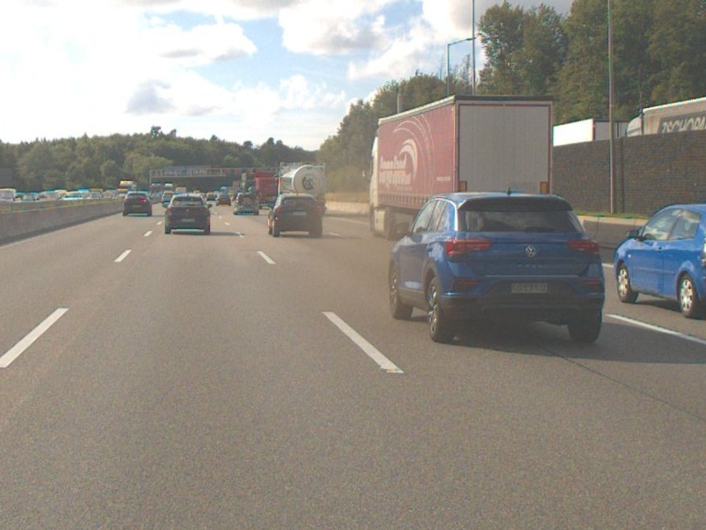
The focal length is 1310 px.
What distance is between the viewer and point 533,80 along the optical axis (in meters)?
32.9

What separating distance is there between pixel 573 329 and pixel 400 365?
1759 mm

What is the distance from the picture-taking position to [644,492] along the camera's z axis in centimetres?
708

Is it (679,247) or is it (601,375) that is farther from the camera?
(679,247)

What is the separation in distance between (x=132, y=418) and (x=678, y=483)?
12.1 feet

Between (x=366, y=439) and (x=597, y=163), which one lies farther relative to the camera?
(x=597, y=163)

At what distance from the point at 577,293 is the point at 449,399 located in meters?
2.87

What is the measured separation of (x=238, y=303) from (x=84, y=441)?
10270mm

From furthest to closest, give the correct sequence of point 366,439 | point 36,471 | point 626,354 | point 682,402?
point 626,354 > point 682,402 > point 366,439 > point 36,471

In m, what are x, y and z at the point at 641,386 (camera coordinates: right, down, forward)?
(2.31, 0.92, 10.89)

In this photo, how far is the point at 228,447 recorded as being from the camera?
26.4 feet

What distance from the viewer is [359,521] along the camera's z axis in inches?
248

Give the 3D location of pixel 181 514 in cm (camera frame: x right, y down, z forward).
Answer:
(-82, 114, 632)

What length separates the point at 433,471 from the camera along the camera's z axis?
24.3 ft

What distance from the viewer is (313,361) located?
12.2 meters

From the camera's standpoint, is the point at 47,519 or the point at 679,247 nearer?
the point at 47,519

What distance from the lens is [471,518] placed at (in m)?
6.36

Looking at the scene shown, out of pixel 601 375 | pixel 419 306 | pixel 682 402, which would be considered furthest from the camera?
pixel 419 306

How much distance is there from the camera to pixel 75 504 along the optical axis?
6.48 metres

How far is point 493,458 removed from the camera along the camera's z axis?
786 cm

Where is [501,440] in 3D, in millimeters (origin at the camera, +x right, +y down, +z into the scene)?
(931, 1050, 8483)

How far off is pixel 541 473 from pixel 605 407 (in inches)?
97.6

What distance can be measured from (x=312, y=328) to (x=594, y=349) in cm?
330
